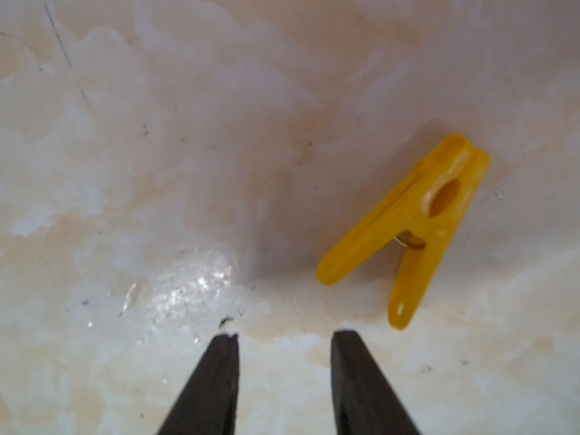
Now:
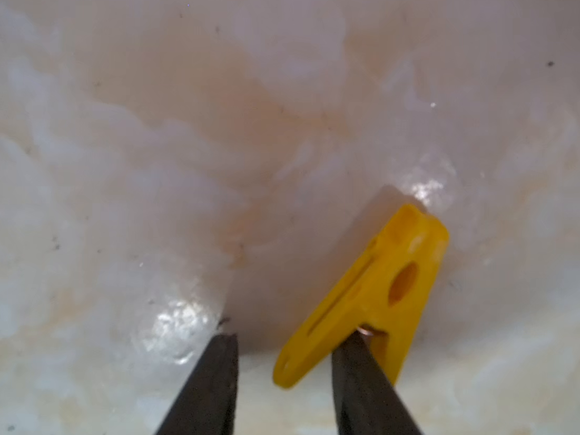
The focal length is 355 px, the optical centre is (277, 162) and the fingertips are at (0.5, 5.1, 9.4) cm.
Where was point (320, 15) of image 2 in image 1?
out of view
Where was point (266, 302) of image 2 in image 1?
[327, 198]
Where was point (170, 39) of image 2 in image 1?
out of view
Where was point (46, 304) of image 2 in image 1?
[130, 187]
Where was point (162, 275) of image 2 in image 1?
[236, 166]
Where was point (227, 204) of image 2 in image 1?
[301, 102]
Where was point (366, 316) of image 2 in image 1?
[408, 224]
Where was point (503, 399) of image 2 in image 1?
[532, 308]
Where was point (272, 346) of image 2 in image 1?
[326, 241]
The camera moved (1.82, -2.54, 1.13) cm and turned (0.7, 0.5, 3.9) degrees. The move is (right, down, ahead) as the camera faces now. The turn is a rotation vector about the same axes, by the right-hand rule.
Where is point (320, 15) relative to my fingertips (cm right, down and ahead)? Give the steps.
In image 1: out of view, so can't triangulate
Estimated depth ≈ 8.3 cm
Right of the camera ≈ 1.0 cm
Down from the camera ≈ -3.2 cm
Offset = (right, down, depth) - fingertips = (1.0, -3.2, 8.3) - (0.5, 5.1, 9.4) = (0.5, -8.3, -1.1) cm
If I closed now, would that point be between the fingertips? no
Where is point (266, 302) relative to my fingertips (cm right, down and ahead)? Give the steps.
In image 1: (327, 198)
Lens distortion: small
With the camera's turn undone = (327, 198) rotated by (-0.7, -0.5, -3.9) degrees = (326, 199)
Shift in y = 199 - 302 = -103 px
Pixels from centre = 199 - 162 = 37 px
Depth = (focal length * move down - pixels from centre * move ahead) / shift = (355 * (-2.54) - 37 * 1.13) / (-103) = (-901.7 - 41.81) / (-103) = -943.51 / (-103) = 9.2 cm
Right of the camera ≈ -0.3 cm
Down from the camera ≈ 3.4 cm
Offset = (right, down, depth) - fingertips = (-0.3, 3.4, 9.2) - (0.5, 5.1, 9.4) = (-0.8, -1.7, -0.2) cm
If I closed now, would that point be between the fingertips? maybe
